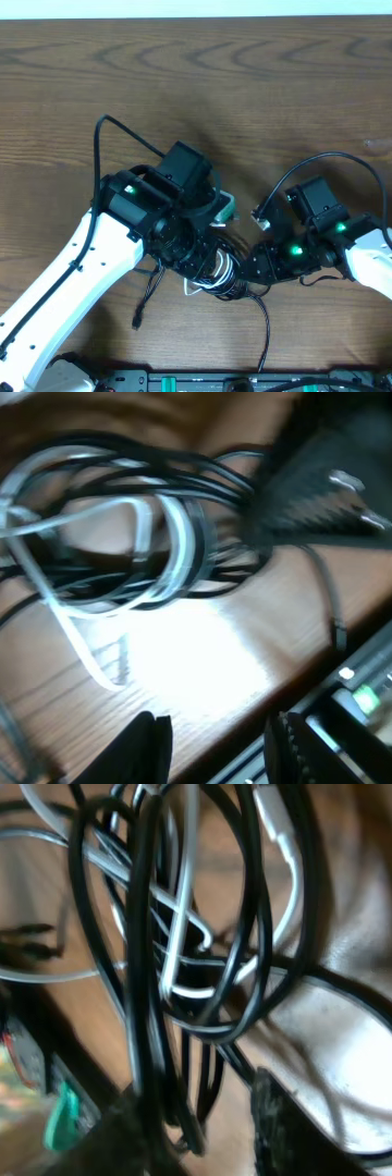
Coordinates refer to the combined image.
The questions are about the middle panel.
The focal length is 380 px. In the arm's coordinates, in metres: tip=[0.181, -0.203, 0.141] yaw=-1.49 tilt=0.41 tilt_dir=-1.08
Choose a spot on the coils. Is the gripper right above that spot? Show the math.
Coils: pixel (96, 543)
Going straight down, the gripper lands at: (127, 588)
Offset right in the image ≈ -0.015 m
Offset up in the image ≈ 0.027 m
Image right, in the arm's axes = (cos(yaw), sin(yaw)) = (cos(-1.49), sin(-1.49)) = (0.081, -0.997)
Image up, in the arm's axes = (-sin(yaw), cos(yaw)) = (0.997, 0.081)
Move = offset right * image right + offset up * image up = -0.015 * (0.081, -0.997) + 0.027 * (0.997, 0.081) = (0.026, 0.017) m
New position = tip + move = (0.181, -0.203) + (0.026, 0.017) = (0.207, -0.186) m
Distance to move = sqrt(0.026^2 + 0.017^2) = 0.031 m
Lined up (within 0.02 m)? 0.031 >= 0.02, so no
